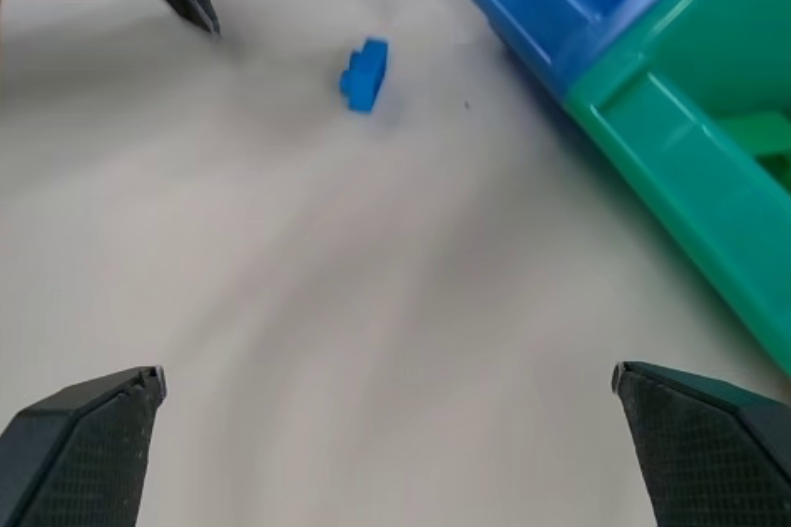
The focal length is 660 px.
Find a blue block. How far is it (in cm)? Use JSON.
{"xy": [362, 79], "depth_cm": 25.3}
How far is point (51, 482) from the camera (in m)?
0.065
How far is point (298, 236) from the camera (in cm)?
21.9
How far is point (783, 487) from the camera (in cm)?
6.5
